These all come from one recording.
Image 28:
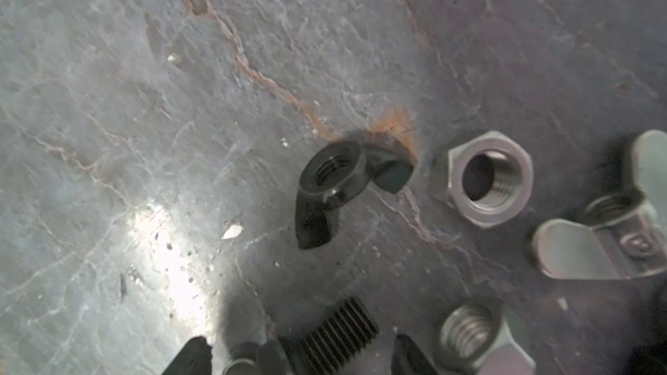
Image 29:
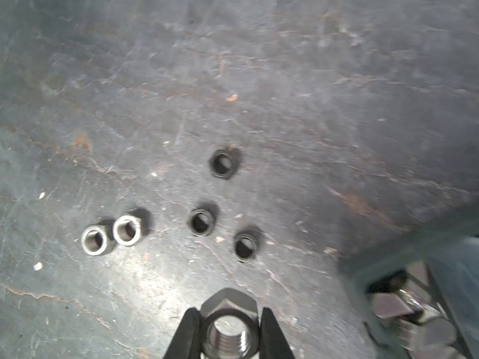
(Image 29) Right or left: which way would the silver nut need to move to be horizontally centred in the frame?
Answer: right
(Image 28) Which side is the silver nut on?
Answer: right
